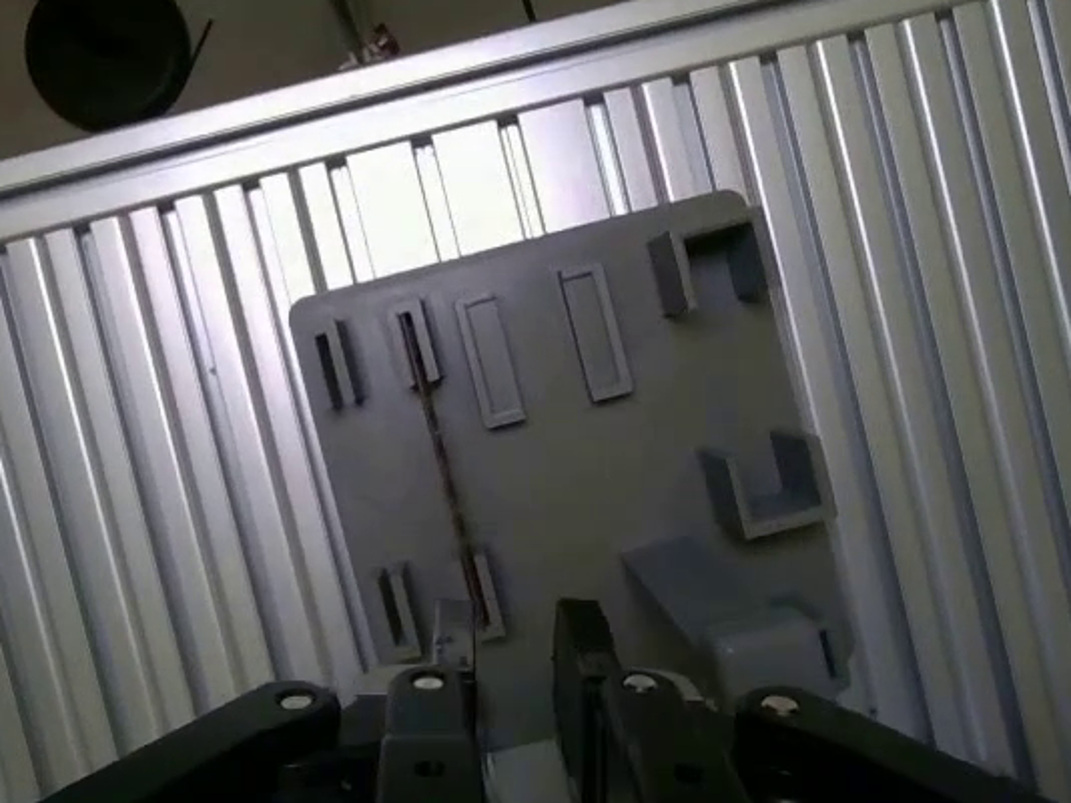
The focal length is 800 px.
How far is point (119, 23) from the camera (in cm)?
114.1
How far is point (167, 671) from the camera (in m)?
0.359
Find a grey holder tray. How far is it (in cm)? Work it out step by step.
Position in the image: (606, 374)
Edge pixels: (348, 544), (804, 433)
Size in the image = √((804 − 348)² + (544 − 433)²) = 469 px
True size ≈ 19.8 cm
Depth = focal length × true size ÷ size in the image = 800 × 19.8 ÷ 469 = 33.8 cm
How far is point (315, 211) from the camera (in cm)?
35.4
